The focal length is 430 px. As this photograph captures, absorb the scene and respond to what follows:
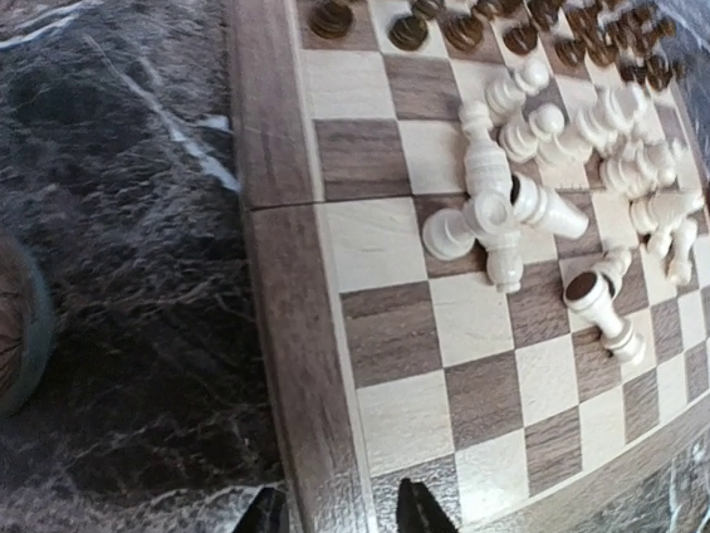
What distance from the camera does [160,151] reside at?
14.7 centimetres

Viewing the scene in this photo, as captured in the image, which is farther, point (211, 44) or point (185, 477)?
point (211, 44)

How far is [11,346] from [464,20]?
199 mm

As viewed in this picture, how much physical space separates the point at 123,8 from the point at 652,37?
0.29m

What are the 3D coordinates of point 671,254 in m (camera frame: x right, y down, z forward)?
(0.167, -0.007, 0.185)

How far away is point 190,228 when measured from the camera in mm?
146

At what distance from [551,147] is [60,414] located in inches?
8.23

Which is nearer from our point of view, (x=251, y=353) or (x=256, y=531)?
(x=256, y=531)

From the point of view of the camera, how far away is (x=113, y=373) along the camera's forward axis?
0.13 meters

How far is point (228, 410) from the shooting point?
0.14 metres

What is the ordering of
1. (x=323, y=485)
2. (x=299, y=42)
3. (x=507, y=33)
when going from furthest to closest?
(x=507, y=33) > (x=299, y=42) > (x=323, y=485)

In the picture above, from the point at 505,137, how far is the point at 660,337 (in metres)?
0.13

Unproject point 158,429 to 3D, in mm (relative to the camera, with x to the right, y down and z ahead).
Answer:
(-67, 56, 131)

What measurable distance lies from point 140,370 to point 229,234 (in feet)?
0.19

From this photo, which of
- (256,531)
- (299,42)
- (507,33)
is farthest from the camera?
(507,33)

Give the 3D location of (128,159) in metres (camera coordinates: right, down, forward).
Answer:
(-0.084, -0.041, 0.143)

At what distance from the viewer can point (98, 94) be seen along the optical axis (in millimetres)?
143

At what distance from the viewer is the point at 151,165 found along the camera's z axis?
0.14 m

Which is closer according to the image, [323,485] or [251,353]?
[323,485]

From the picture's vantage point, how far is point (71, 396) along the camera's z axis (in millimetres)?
123

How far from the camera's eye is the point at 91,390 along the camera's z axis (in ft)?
0.41

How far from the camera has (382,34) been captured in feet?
0.50

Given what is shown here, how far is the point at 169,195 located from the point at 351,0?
0.10 m
